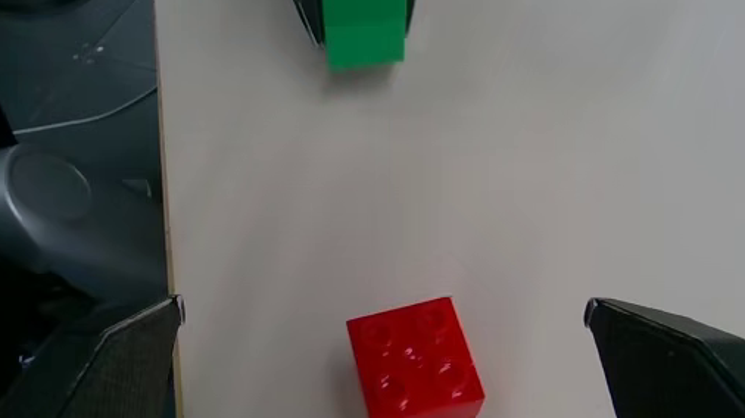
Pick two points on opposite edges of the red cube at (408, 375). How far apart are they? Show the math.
Physical size ≈ 3.0 cm
Edge pixels: (360, 387), (473, 360)
Apparent size = √((473 − 360)² + (387 − 360)²) = 116 px
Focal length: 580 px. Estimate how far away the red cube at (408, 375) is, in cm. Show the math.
Depth = focal length × physical size / apparent size = 580 × 3.0 / 116 = 15.0 cm
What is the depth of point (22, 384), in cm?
6.5
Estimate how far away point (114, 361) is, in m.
0.073
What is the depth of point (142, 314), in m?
0.085
